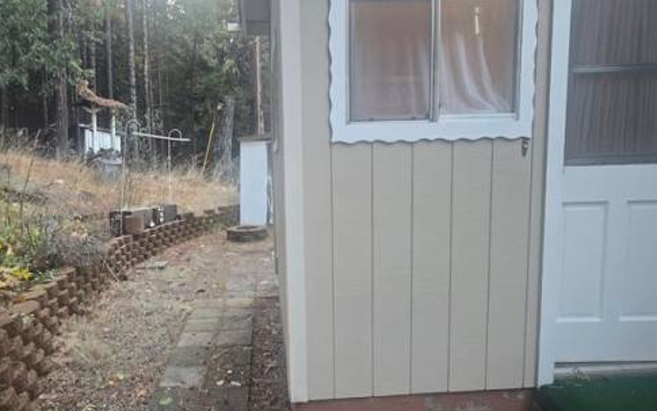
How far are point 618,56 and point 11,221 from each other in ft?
14.4

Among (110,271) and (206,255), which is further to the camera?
(206,255)

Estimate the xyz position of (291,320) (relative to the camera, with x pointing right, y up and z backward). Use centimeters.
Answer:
(-17, -53, -244)

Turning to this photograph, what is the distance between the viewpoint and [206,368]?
3.43 metres

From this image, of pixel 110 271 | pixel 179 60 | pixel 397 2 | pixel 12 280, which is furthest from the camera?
pixel 179 60

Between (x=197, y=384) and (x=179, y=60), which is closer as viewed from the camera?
(x=197, y=384)

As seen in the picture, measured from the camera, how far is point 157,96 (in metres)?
20.7

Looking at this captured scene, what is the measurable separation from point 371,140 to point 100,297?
3631mm

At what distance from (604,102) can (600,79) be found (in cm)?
11

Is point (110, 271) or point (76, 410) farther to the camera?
point (110, 271)

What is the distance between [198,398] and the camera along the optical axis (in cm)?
300

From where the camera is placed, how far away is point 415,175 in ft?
8.00

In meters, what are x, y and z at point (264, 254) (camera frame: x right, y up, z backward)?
(-0.91, -0.69, -7.47)

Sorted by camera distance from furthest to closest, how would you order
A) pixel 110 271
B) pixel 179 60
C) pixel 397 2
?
1. pixel 179 60
2. pixel 110 271
3. pixel 397 2

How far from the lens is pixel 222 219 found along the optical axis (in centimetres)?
996

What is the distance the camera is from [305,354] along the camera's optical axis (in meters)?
2.45

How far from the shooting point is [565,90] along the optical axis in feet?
8.14

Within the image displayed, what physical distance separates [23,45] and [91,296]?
33.0 feet

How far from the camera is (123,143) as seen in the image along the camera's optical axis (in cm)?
1209

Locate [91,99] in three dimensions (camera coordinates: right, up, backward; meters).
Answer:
(-4.36, 1.93, -9.65)

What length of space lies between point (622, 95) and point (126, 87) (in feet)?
58.0

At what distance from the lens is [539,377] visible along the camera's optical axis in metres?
2.60

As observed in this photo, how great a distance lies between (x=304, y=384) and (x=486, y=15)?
182cm
